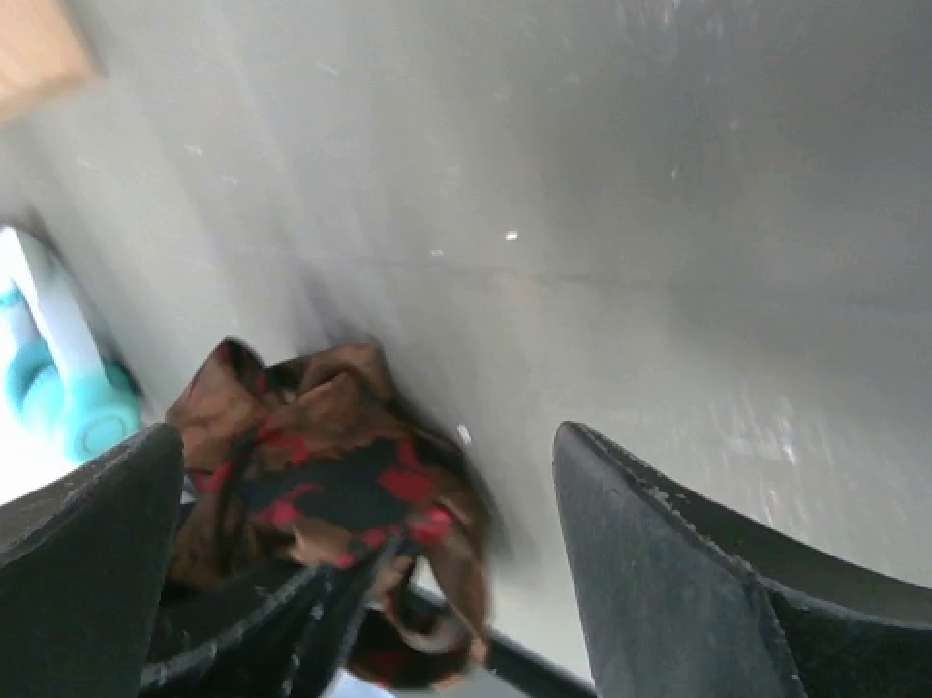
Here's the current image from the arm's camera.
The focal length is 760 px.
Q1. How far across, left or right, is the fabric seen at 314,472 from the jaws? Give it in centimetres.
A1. That's 1.8 cm left.

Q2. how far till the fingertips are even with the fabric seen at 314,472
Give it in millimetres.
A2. Still 38 mm.

